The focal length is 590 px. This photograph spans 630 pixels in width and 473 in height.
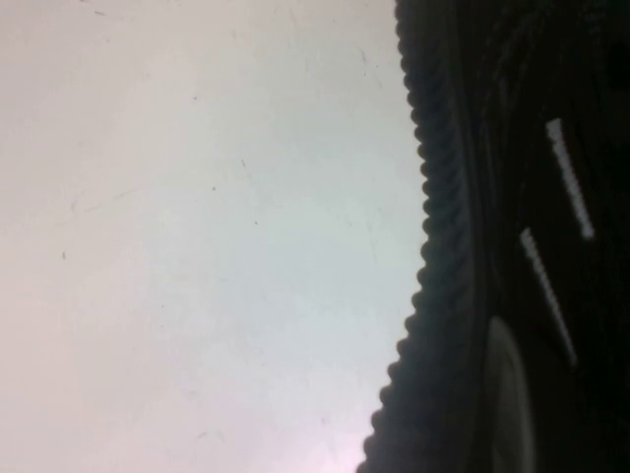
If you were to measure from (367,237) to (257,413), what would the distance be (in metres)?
0.134

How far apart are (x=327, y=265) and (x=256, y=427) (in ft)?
0.363

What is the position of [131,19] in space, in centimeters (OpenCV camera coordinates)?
(-10.0, -12.8, 34.3)

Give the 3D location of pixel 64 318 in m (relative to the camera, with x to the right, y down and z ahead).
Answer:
(-0.134, 0.042, 0.330)

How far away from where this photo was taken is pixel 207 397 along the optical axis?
14.14 inches

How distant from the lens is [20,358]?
322 millimetres

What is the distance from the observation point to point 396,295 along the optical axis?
0.404 metres

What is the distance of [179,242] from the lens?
353 mm

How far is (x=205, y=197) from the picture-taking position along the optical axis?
1.178 feet

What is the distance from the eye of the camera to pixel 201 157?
0.358 m

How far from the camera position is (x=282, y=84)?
378 millimetres

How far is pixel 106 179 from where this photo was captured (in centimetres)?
33.7

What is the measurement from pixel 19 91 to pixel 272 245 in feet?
0.542

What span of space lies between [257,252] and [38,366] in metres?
0.138

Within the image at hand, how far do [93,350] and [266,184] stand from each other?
14.1cm

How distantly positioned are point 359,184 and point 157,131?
0.134 metres

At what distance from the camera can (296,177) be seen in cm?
38.1

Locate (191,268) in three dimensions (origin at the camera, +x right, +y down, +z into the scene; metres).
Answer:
(-0.069, 0.015, 0.356)
